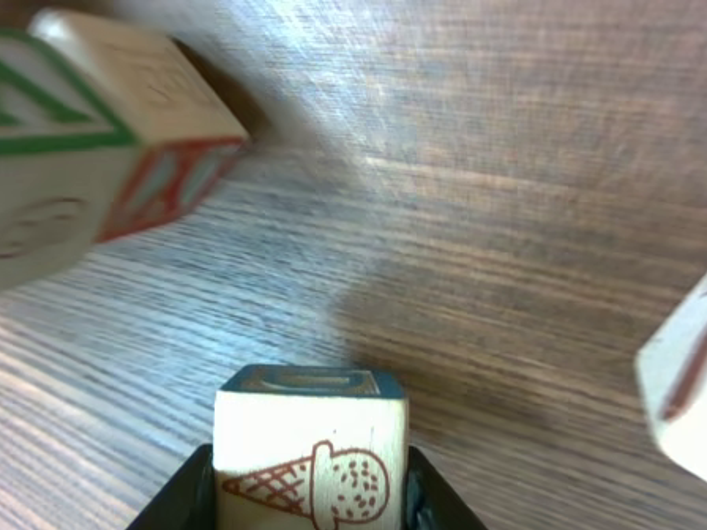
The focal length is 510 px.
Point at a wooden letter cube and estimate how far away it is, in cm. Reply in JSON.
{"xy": [310, 420], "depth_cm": 7.8}
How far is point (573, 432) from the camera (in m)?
0.097
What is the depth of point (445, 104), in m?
0.091
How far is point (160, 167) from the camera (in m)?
0.093
